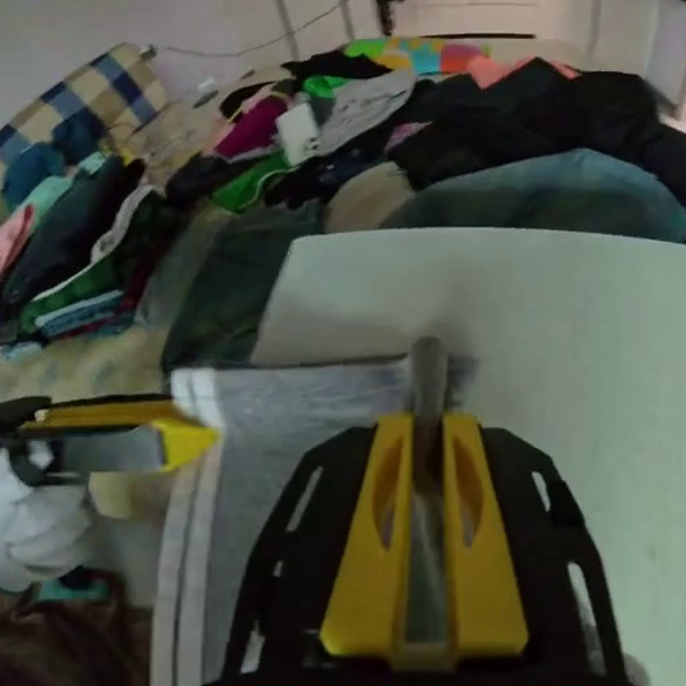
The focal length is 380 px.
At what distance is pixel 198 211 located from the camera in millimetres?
900

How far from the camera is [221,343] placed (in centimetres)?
57.8

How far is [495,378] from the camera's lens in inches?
6.64

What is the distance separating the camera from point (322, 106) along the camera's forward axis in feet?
2.84

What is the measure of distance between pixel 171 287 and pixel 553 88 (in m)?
0.74

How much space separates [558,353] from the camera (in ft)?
0.55

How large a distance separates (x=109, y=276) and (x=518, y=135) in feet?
2.31

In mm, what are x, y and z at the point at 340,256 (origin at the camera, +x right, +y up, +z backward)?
(-3, 57, -251)

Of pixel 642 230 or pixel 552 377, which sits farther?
pixel 642 230

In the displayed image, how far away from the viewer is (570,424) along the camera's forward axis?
144 millimetres

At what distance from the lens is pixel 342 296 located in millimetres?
228

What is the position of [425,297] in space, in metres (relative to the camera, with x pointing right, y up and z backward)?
(0.045, 0.026, -0.209)

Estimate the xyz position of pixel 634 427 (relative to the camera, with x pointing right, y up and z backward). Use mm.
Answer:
(131, -34, -133)

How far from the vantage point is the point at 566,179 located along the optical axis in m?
0.38

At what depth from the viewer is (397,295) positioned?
0.22 meters

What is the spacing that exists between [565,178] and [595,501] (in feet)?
1.32

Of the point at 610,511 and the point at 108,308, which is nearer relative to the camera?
the point at 610,511

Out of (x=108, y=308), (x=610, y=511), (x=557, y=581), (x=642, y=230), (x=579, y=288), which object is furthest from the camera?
(x=108, y=308)

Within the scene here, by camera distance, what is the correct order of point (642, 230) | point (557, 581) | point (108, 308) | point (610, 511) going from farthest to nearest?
point (108, 308), point (642, 230), point (610, 511), point (557, 581)

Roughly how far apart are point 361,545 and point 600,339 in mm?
165

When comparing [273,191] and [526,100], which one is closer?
[526,100]

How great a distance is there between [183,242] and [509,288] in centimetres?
75.5

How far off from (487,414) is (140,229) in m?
0.77
